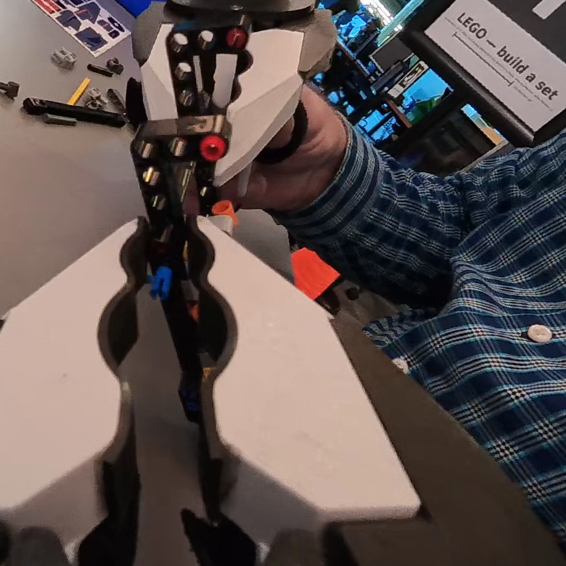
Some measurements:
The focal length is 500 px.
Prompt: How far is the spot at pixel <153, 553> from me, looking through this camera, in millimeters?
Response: 191

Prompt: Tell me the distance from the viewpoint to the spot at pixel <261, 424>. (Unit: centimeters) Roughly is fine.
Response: 8

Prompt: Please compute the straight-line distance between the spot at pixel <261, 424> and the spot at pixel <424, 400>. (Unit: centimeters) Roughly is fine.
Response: 3

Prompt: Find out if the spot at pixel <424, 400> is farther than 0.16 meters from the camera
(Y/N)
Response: N.

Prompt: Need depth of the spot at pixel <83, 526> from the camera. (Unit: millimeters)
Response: 68

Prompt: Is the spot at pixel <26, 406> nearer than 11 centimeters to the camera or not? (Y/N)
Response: Y.

